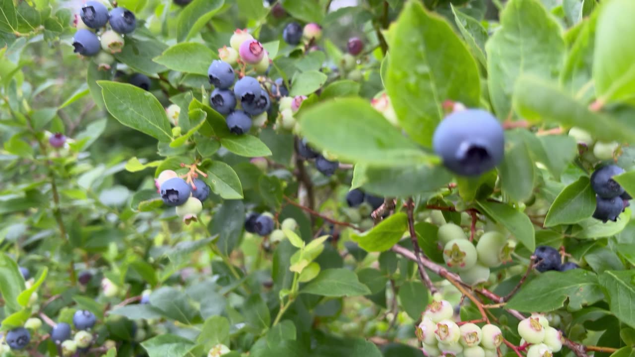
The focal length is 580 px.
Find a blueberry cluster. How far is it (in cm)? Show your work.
Position in the image: (472, 253)
Edges: (439, 243), (508, 260)
Apparent span = √((508 − 439)² + (260 − 243)²) = 71 px
Real span ≈ 2.5 cm
Depth = focal length × real span / apparent span = 580 × 2.5 / 71 = 20.4 cm
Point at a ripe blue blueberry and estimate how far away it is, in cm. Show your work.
Position in the image: (469, 142)
Edges: (432, 138), (504, 146)
Apparent span = √((504 − 432)² + (146 − 138)²) = 72 px
Real span ≈ 1.6 cm
Depth = focal length × real span / apparent span = 580 × 1.6 / 72 = 12.9 cm
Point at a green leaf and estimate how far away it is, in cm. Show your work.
Position in the image: (359, 135)
Edges: (302, 113), (435, 160)
Apparent span = √((435 − 302)² + (160 − 113)²) = 141 px
Real span ≈ 3.0 cm
Depth = focal length × real span / apparent span = 580 × 3.0 / 141 = 12.3 cm
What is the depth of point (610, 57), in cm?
12.3
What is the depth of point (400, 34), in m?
0.13
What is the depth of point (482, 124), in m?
0.12
